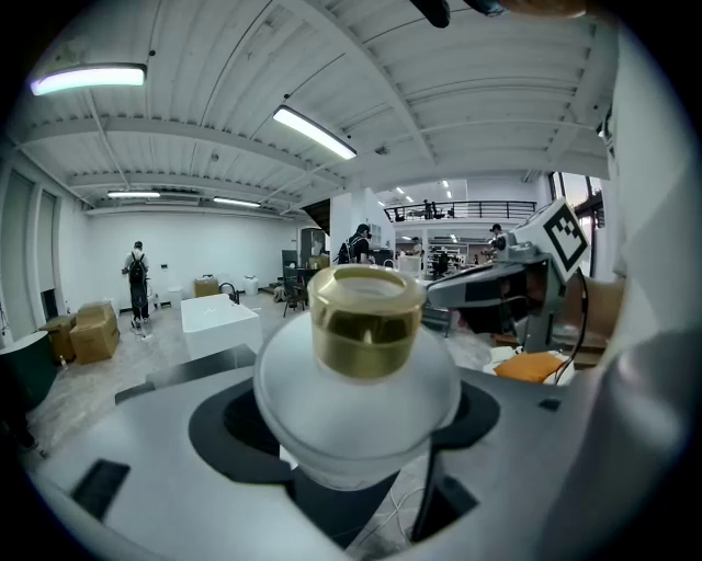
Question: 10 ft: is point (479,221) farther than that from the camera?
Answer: Yes

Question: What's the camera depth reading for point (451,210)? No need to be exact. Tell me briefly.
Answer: Its depth is about 25 ft.

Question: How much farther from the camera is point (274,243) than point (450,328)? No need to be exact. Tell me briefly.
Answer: 10 ft.

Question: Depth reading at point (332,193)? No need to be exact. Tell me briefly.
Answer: I'd estimate 12 ft.

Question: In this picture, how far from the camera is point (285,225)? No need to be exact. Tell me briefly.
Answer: Looks like 19 ft.

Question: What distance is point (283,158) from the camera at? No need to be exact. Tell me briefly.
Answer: About 8 ft from the camera.

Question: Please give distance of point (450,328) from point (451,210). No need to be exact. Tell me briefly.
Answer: approx 25 ft

